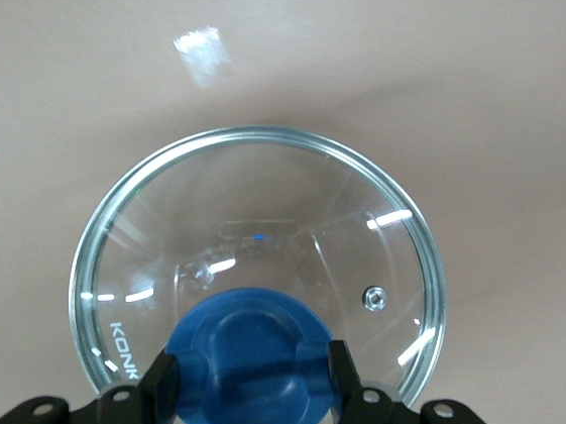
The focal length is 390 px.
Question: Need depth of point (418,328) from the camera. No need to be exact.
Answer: The depth is 26 cm.

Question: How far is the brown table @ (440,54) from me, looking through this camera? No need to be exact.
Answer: 24 cm or so.

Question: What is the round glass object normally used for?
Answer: Covering a pot or pan

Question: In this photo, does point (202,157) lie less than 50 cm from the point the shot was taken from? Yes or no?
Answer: yes

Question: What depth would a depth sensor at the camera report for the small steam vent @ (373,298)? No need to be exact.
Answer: 26 cm or so.

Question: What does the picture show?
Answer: A clear round glass lid with a blue knob lies on a plain beige-brown surface, with black gripper parts at the bottom edge.

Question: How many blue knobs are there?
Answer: One

